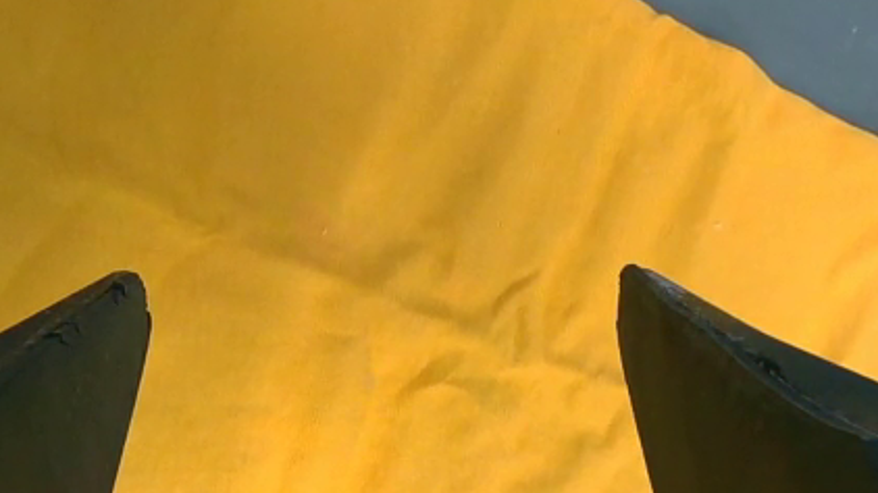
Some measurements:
By how much, and which way, is the cloth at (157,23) off to the side of the gripper?
A) 52 millimeters left
B) 52 millimeters right
Answer: A
Does the TCP fall short of the cloth after 160 millimeters along its heading?
A) No
B) Yes
Answer: A
